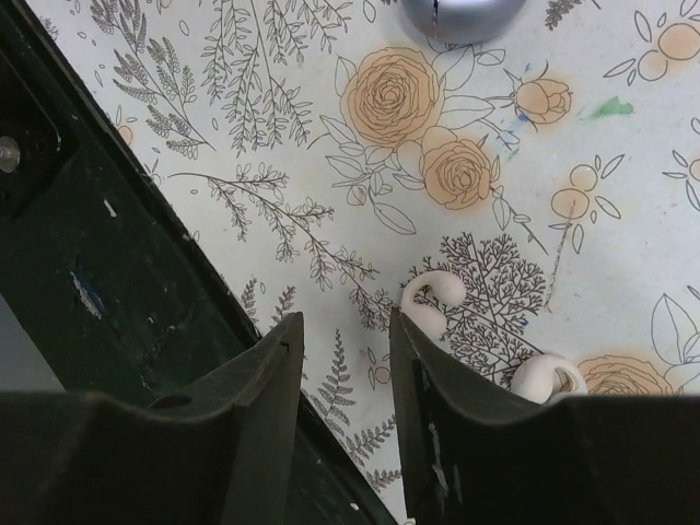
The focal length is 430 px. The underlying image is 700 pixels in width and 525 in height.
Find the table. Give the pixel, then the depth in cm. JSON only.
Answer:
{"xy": [569, 164], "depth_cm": 15.6}

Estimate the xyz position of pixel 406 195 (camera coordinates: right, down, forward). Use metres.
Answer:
(0.023, -0.029, 0.176)

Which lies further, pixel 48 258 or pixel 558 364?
pixel 48 258

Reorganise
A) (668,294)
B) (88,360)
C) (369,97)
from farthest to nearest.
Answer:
1. (88,360)
2. (369,97)
3. (668,294)

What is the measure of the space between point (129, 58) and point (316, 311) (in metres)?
0.156

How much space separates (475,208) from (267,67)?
10.9cm

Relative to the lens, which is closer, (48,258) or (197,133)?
(197,133)

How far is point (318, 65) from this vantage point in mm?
181

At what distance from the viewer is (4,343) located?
0.266 m

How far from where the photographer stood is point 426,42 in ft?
0.547

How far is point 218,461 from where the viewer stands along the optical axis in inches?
2.17

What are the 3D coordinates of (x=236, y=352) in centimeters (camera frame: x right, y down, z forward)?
(-5.7, 4.3, 21.5)

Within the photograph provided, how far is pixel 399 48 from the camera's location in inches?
6.69

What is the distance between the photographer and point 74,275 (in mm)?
241

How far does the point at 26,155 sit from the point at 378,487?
0.255 m

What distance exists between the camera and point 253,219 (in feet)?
0.654

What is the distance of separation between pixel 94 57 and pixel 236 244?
125 mm

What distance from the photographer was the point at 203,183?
206 millimetres
